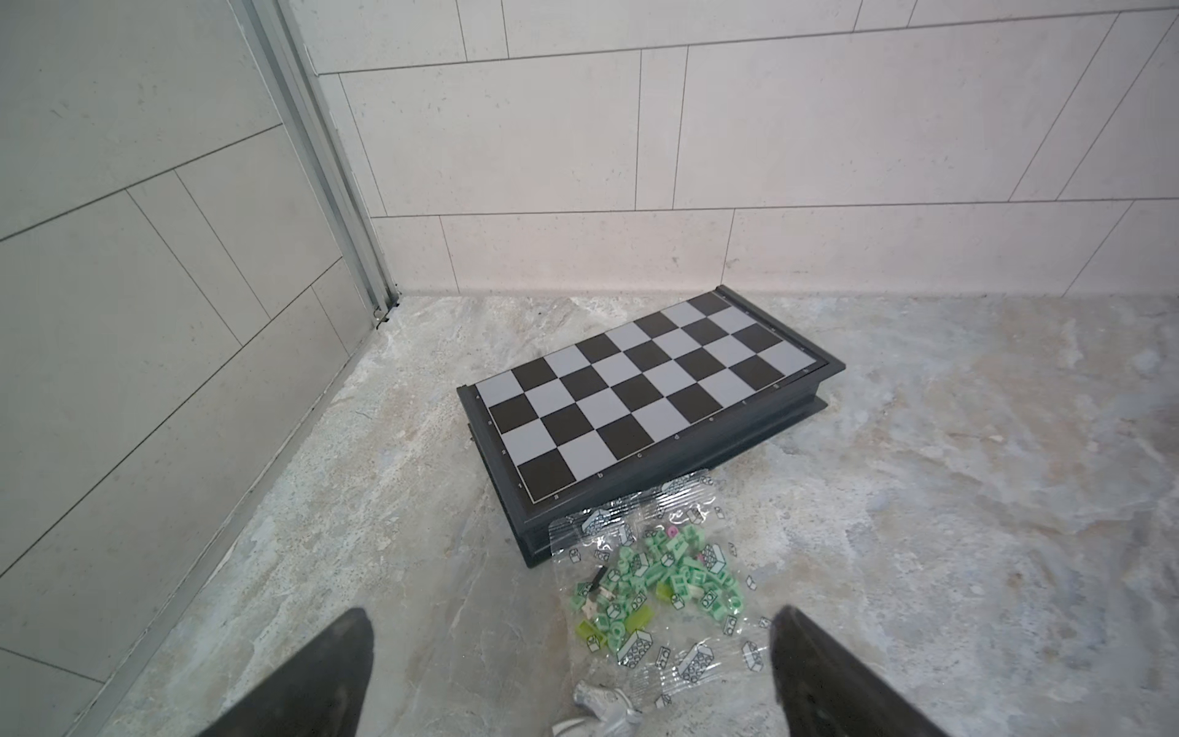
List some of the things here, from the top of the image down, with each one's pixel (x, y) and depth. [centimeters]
folding chessboard: [688, 386]; 28.6 cm
clear plastic bag: [656, 586]; 22.9 cm

